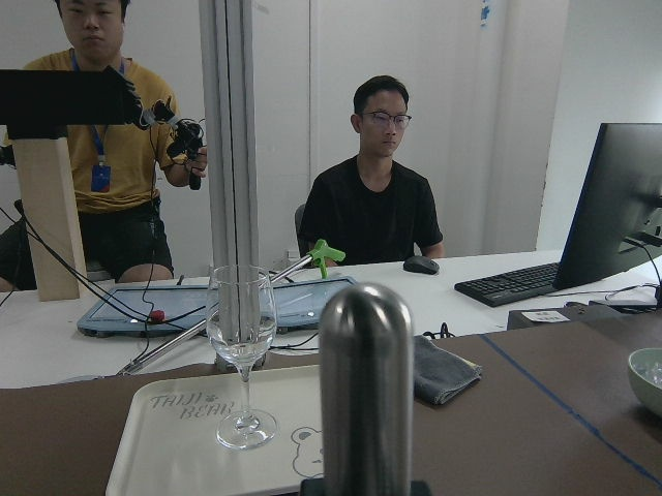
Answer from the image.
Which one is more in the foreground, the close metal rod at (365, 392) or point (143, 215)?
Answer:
Should be the close metal rod at (365, 392).
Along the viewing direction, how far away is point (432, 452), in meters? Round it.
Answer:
Roughly 0.54 meters.
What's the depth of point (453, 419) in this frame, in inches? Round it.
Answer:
The depth is 23 inches.
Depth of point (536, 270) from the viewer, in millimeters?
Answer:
I'd estimate 1409 millimeters.
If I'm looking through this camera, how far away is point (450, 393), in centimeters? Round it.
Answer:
I'd estimate 64 centimeters.
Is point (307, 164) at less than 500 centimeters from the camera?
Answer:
yes
